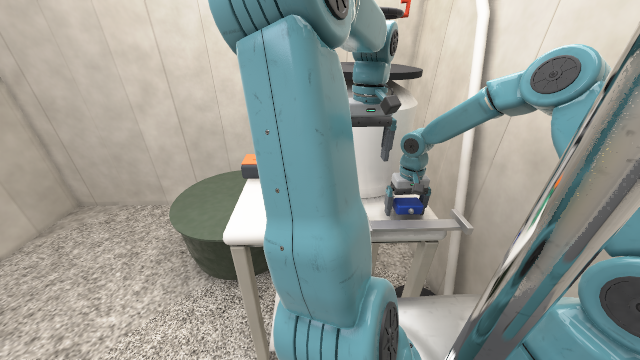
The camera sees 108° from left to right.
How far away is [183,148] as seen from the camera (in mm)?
1814

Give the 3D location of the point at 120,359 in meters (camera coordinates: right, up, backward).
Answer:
(-0.898, -0.808, -1.053)

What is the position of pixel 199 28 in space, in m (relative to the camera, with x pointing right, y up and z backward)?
(-0.740, 0.930, -1.436)

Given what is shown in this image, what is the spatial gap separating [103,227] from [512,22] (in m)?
2.693

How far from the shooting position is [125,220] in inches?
73.80

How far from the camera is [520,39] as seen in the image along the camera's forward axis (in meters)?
0.781

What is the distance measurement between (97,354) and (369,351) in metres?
1.522

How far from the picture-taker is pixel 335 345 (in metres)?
0.205

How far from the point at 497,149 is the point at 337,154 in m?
0.957

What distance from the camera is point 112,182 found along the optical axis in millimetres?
1931

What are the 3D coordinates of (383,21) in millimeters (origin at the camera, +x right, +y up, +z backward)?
(97, 242, -358)

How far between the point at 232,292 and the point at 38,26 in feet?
6.414

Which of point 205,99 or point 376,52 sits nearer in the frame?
point 376,52

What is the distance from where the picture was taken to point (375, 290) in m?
0.224

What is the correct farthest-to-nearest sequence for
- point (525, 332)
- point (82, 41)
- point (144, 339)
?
point (82, 41) → point (144, 339) → point (525, 332)

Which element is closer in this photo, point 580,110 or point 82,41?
point 580,110

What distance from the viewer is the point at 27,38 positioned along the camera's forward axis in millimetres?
1421

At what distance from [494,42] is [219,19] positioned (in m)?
1.101

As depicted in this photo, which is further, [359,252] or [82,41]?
[82,41]

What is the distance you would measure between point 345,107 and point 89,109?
2219 millimetres

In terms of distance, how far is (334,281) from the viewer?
0.595ft

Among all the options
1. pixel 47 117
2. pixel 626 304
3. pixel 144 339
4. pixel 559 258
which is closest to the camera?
pixel 559 258

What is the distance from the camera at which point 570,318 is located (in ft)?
1.018
